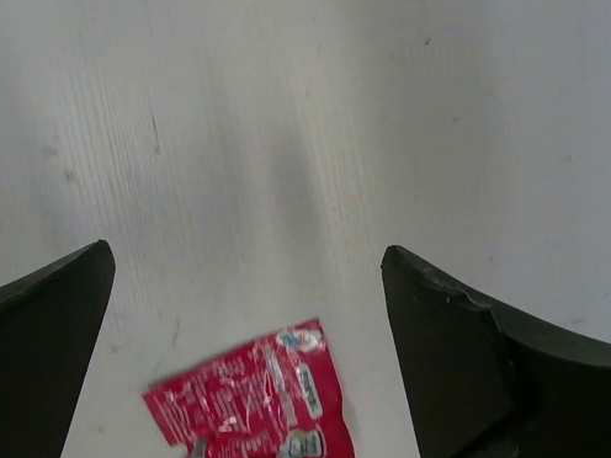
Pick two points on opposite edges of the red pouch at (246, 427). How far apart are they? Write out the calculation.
Real size: about 9.1 cm
Edges: (187, 446), (341, 398)
Size in pixels = sqrt((341 - 187)^2 + (446 - 398)^2) = 161 px
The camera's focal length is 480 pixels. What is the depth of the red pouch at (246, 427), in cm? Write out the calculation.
Depth = focal length * real size / size in pixels = 480 * 9.1 / 161 = 27.1 cm
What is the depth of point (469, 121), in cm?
25.4
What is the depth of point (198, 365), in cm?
27.2
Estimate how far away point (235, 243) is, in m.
0.26
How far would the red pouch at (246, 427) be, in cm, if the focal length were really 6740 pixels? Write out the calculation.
Depth = focal length * real size / size in pixels = 6740 * 9.1 / 161 = 381.0 cm
